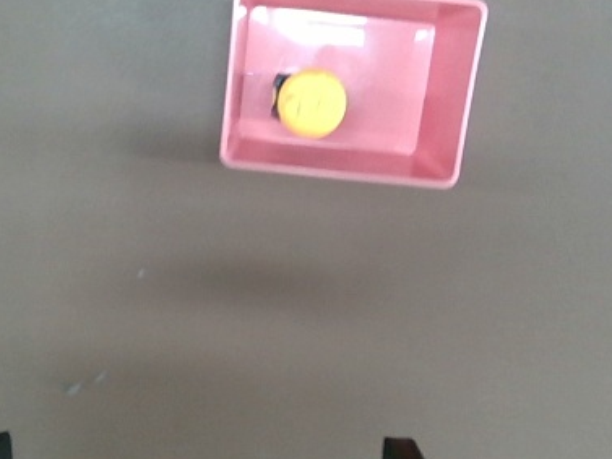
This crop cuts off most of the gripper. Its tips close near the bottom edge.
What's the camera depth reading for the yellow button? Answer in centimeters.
35.4
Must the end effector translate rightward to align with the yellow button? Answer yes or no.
Yes.
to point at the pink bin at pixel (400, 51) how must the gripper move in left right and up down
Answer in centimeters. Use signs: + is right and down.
[+11.9, -14.6]
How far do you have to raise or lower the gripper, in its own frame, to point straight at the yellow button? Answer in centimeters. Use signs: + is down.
-10.7
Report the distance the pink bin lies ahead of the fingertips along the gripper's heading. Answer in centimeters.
28.0
